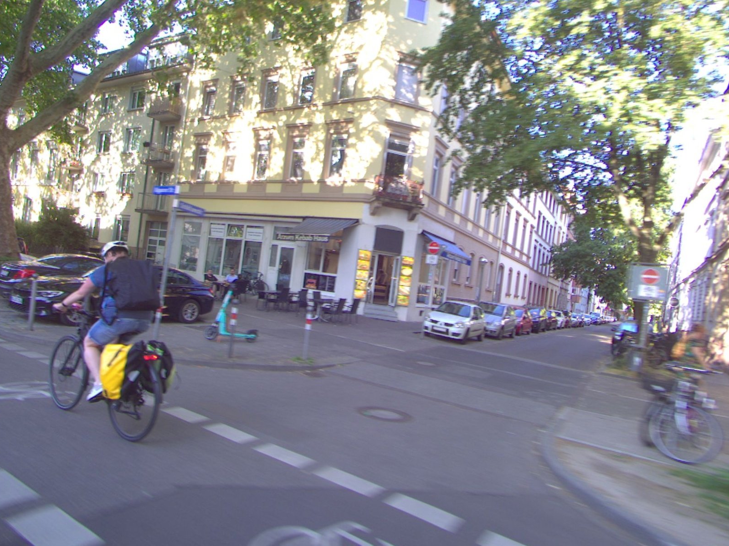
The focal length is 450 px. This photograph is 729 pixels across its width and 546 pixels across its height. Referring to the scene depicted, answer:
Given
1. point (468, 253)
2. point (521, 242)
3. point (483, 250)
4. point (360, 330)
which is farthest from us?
point (521, 242)

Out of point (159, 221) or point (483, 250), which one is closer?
point (159, 221)

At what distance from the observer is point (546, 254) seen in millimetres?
48142

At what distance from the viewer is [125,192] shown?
1167 inches

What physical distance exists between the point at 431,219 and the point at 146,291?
62.1ft

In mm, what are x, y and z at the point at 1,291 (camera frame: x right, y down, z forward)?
(-9020, 451, 11072)

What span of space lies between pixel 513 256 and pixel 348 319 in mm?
22353

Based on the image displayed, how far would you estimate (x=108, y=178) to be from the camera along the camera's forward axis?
30.5 m

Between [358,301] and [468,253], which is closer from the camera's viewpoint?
[358,301]

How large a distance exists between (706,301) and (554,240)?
94.6 feet

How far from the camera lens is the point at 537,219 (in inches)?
1674

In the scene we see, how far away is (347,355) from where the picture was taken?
33.3 feet

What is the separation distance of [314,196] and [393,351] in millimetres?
11467

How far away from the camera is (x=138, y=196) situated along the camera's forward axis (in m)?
28.5

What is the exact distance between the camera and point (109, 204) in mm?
30260

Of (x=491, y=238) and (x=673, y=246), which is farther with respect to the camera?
(x=673, y=246)

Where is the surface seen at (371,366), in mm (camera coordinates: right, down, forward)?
(138, 1850, 9217)

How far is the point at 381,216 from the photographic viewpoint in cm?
2001

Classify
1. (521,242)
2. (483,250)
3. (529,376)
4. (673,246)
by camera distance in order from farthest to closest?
(673,246), (521,242), (483,250), (529,376)

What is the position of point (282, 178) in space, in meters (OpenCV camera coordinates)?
(-4.07, -4.50, 22.36)

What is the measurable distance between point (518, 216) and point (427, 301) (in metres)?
17.3

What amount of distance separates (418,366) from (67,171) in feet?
114

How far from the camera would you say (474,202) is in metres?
26.8
